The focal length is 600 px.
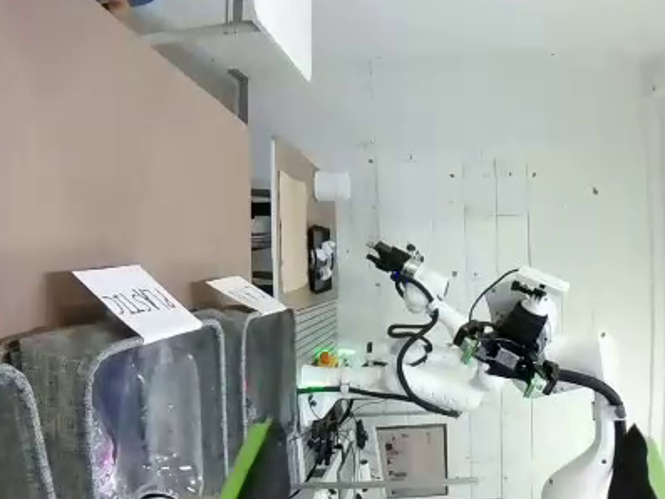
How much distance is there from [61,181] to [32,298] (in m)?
0.135

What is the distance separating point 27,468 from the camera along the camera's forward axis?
366mm

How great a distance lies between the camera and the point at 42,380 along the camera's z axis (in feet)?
1.473

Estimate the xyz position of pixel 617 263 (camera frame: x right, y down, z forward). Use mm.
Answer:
(1889, 67, 3719)

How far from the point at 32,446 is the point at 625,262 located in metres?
3.984

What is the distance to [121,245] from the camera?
27.52 inches

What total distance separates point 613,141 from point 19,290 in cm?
398.2

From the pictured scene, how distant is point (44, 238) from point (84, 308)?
0.090 metres

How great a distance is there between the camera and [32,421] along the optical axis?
1.185 feet

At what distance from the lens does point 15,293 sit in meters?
0.487

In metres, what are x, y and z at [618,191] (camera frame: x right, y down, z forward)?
(1.901, -0.425, 3.731)

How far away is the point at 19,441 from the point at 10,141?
0.904ft

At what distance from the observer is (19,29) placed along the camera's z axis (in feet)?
1.688

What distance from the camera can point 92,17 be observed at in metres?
0.670

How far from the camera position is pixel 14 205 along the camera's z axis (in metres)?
0.500

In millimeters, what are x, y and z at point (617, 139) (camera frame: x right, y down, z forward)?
(1898, -787, 3743)

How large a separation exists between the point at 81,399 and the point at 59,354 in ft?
0.159

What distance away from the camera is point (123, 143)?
731 millimetres
